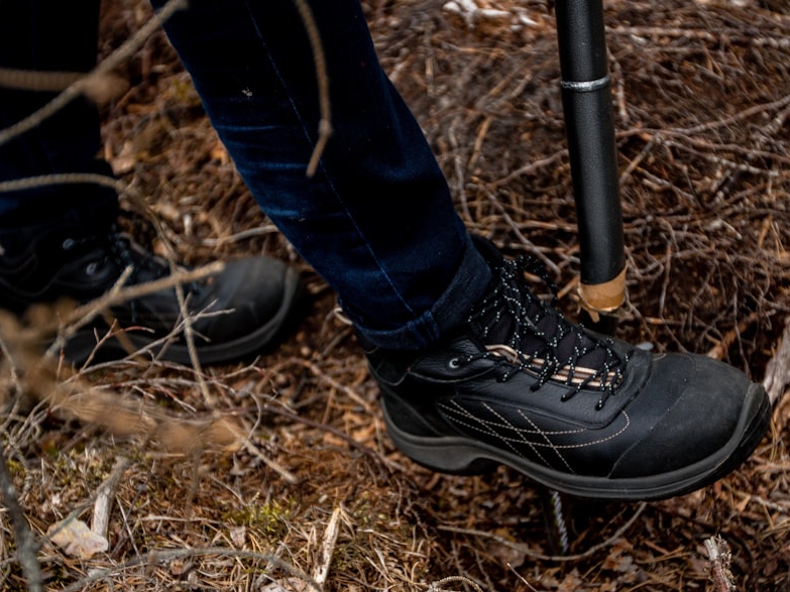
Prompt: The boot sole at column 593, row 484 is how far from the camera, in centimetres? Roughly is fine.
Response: About 83 cm.

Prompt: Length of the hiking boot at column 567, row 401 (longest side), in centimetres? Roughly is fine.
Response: About 29 cm.

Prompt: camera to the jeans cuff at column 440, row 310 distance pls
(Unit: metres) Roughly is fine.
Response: About 0.79 m.

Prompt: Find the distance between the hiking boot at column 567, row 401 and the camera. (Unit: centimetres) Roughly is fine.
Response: About 83 cm.

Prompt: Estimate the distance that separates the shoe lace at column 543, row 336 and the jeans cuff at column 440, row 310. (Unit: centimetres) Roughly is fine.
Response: About 9 cm.

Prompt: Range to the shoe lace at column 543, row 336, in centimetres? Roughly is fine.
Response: About 83 cm.

